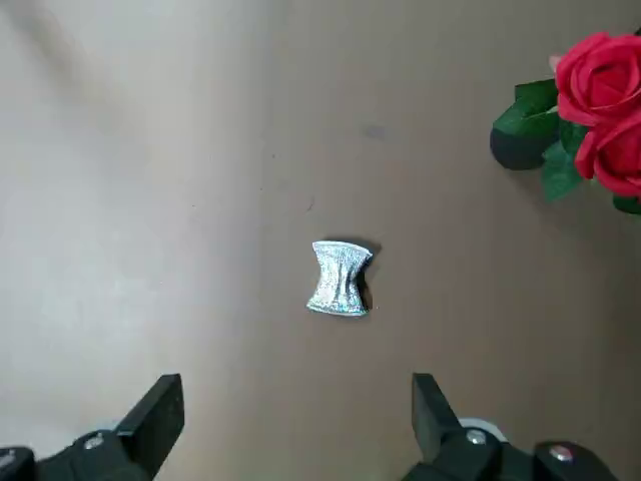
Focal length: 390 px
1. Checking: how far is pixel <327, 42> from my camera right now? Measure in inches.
23.6 inches
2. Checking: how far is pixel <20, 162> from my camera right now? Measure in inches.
25.6 inches
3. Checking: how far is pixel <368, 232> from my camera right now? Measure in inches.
24.7 inches
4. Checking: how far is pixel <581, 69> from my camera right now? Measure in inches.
9.9 inches
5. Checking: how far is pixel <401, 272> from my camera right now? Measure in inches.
24.8 inches
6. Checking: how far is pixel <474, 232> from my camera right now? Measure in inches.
24.3 inches
